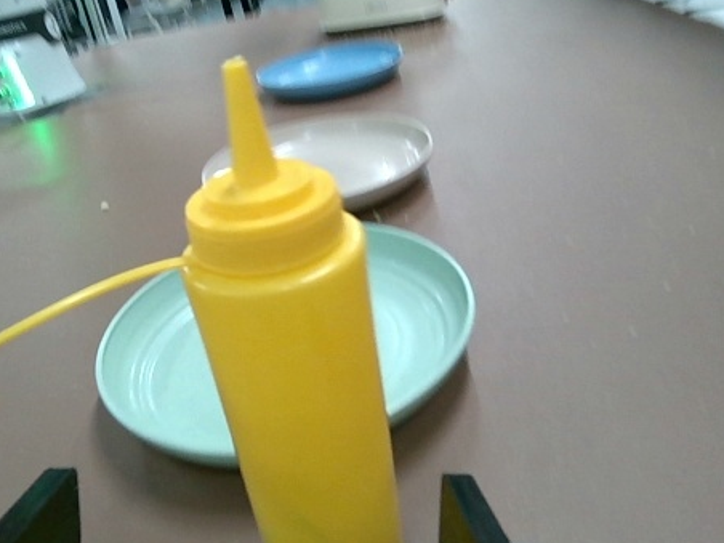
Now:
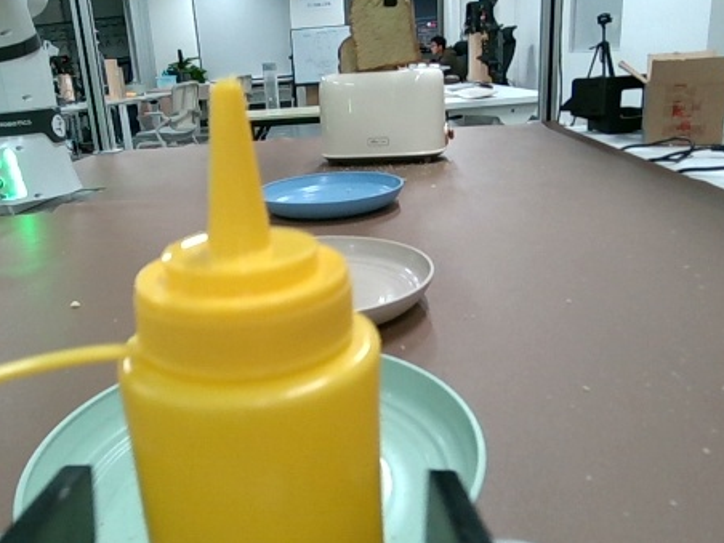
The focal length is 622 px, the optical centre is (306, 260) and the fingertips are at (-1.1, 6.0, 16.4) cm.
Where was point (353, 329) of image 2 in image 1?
[344, 230]
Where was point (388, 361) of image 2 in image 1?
[392, 233]
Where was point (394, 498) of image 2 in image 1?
[402, 345]
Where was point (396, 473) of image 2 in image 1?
[402, 325]
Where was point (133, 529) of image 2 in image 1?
[195, 384]
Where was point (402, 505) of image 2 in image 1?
[409, 349]
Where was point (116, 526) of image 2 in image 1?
[181, 384]
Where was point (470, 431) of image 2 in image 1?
[462, 288]
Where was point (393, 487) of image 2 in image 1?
[400, 337]
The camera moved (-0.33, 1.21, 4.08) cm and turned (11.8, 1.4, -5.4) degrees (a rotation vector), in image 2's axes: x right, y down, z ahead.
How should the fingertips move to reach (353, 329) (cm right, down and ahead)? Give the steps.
Match in image 1: (344, 230)
Lens distortion: small
Without the rotation = (344, 230) rotated by (-11.8, -1.4, 5.4) degrees = (326, 362)
Disparity in y = 362 - 329 = 33 px
Pixels from centre = 362 - 260 = 102 px
Depth = (focal length × move down - pixels from centre × move ahead) / disparity = (622 × 1.21 - 102 × 4.08) / 33 = (752.62 - 416.16) / 33 = 336.46 / 33 = 10.2 cm
Right of the camera = (x - centre x) × depth / focal length = (353 - 306) × 10.2 / 622 = 0.8 cm
Down from the camera = (y - centre y) × depth / focal length = (329 - 260) × 10.2 / 622 = 1.1 cm
Offset = (right, down, depth) - fingertips = (0.8, 1.1, 10.2) - (-1.1, 6.0, 16.4) = (1.9, -4.9, -6.2) cm
Between the fingers? no
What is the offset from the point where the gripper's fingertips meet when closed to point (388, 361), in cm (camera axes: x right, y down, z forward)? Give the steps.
Match in image 1: (392, 233)
Lens distortion: small
Without the rotation = (392, 233) rotated by (-11.8, -1.4, 5.4) degrees = (374, 369)
Disparity in x = 374 - 388 = -14 px
Pixels from centre = 374 - 306 = 68 px
Depth = (focal length × move right - pixels from centre × move ahead) / disparity = (622 × (-0.33) - 68 × 4.08) / (-14) = (-205.26 - 277.44) / (-14) = -482.7 / (-14) = 34.5 cm
Right of the camera = (x - centre x) × depth / focal length = (388 - 306) × 34.5 / 622 = 4.5 cm
Down from the camera = (y - centre y) × depth / focal length = (361 - 260) × 34.5 / 622 = 5.6 cm
Offset = (right, down, depth) - fingertips = (4.5, 5.6, 34.5) - (-1.1, 6.0, 16.4) = (5.6, -0.4, 18.1) cm
Between the fingers? no
